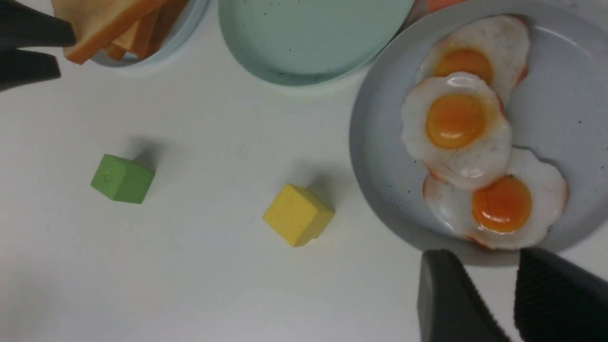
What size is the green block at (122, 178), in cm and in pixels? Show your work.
Physical size ≈ 4.0 cm
Opposite edges: (113, 200), (131, 160)
Size in pixels = √((131 − 113)² + (200 − 160)²) = 44 px
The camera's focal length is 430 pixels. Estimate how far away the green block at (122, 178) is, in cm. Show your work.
Depth = focal length × physical size ÷ size in pixels = 430 × 4.0 ÷ 44 = 39.1 cm
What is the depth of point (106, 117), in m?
0.47
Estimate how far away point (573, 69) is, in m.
0.29
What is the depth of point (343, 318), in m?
0.33
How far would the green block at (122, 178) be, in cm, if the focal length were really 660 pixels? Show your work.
Depth = focal length × physical size ÷ size in pixels = 660 × 4.0 ÷ 44 = 60.0 cm
